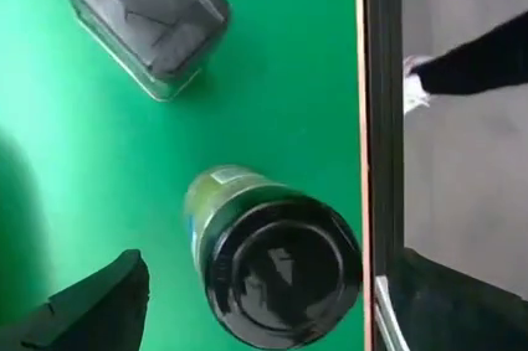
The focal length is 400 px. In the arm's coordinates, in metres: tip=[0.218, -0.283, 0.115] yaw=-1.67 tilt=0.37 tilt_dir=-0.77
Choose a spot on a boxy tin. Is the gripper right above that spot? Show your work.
Boxy tin: pixel (152, 24)
Going straight down, the gripper lands at: (268, 270)
Error right in the picture ≈ -0.030 m
Error up in the picture ≈ 0.067 m
Picture right, in the arm's axes = (cos(yaw), sin(yaw)) = (cos(-1.67), sin(-1.67)) = (-0.099, -0.995)
Picture up, in the arm's axes = (-sin(yaw), cos(yaw)) = (0.995, -0.099)
Move = error right × picture right + error up × picture up = -0.030 × (-0.099, -0.995) + 0.067 × (0.995, -0.099) = (0.070, 0.023) m
Goal = tip + move = (0.218, -0.283) + (0.070, 0.023) = (0.288, -0.260) m
Distance to move = √(0.070² + 0.023²) = 0.074 m
Lined up (within 0.02 m)? 0.074 ≥ 0.02, so no
